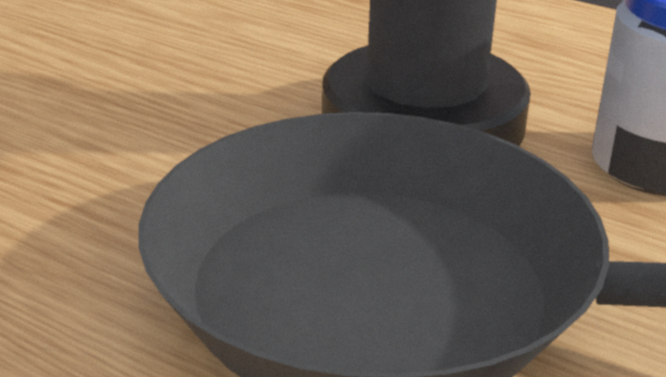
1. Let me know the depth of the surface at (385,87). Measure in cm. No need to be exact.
Roughly 70cm.
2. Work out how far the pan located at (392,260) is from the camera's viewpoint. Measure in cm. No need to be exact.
Close to 60cm.
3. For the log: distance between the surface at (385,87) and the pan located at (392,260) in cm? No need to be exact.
~14cm
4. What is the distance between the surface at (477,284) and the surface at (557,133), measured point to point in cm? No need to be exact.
19cm or so.
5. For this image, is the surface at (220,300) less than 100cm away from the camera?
yes
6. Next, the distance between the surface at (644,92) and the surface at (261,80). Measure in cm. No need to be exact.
My estimate is 28cm.
